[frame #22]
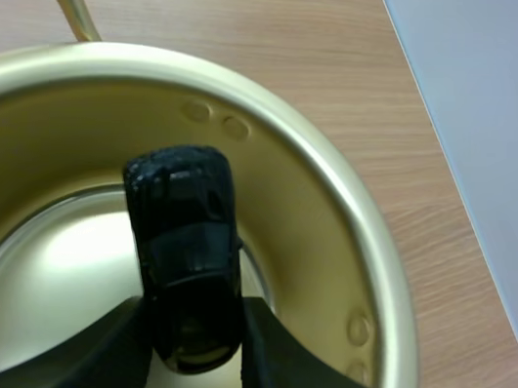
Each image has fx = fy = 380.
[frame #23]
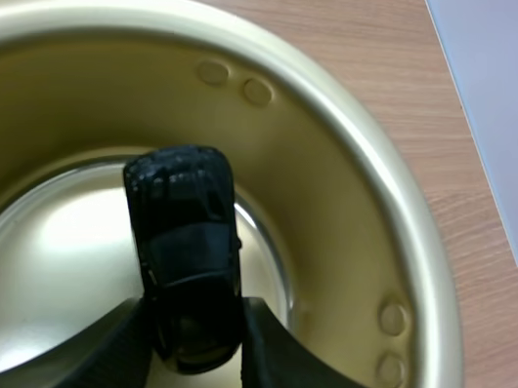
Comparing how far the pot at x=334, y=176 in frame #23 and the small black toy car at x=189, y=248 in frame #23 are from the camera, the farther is the pot.
